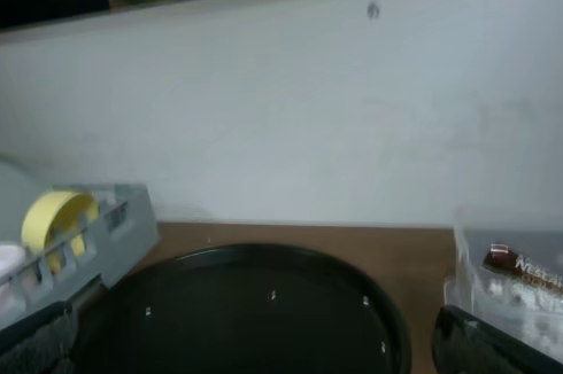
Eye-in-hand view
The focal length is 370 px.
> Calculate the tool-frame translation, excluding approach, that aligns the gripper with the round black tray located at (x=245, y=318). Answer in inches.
left: 0.4 in, down: 9.6 in
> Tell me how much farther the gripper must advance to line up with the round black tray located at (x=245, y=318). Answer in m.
0.255 m
